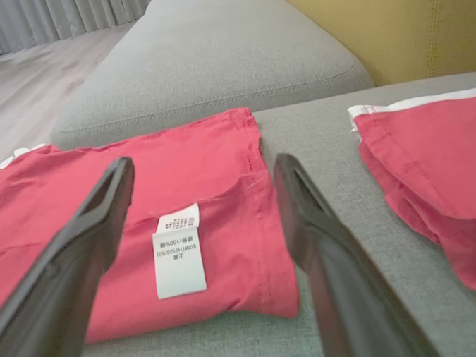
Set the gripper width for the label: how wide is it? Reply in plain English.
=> I'd put it at 2.6 centimeters.
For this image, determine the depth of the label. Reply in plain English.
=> About 19.2 centimeters from the camera.
